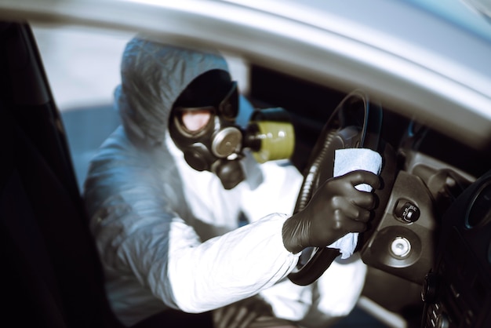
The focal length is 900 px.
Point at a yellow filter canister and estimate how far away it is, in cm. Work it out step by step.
Pixel: (274, 140)
Edges: (261, 162), (285, 122)
Span in the image = √((285 − 261)² + (162 − 122)²) = 47 px
Real span ≈ 10.0 cm
Depth = focal length × real span / span in the image = 900 × 10.0 / 47 = 191.5 cm
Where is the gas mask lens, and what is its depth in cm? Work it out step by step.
Pixel: (195, 118)
Edges: (180, 122), (212, 114)
Span in the image = √((212 − 180)² + (122 − 114)²) = 33 px
Real span ≈ 6.8 cm
Depth = focal length × real span / span in the image = 900 × 6.8 / 33 = 185.5 cm
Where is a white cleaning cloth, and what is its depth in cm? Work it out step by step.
Pixel: (347, 166)
Edges: (343, 258), (359, 148)
Span in the image = √((359 − 343)² + (258 − 148)²) = 111 px
Real span ≈ 17.5 cm
Depth = focal length × real span / span in the image = 900 × 17.5 / 111 = 141.9 cm
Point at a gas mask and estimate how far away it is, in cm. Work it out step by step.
Pixel: (230, 136)
Edges: (171, 136), (293, 138)
Span in the image = √((293 − 171)² + (138 − 136)²) = 122 px
Real span ≈ 24.8 cm
Depth = focal length × real span / span in the image = 900 × 24.8 / 122 = 183.0 cm
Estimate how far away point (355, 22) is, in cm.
123.1
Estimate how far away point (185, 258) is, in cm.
162.5
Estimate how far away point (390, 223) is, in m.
1.581
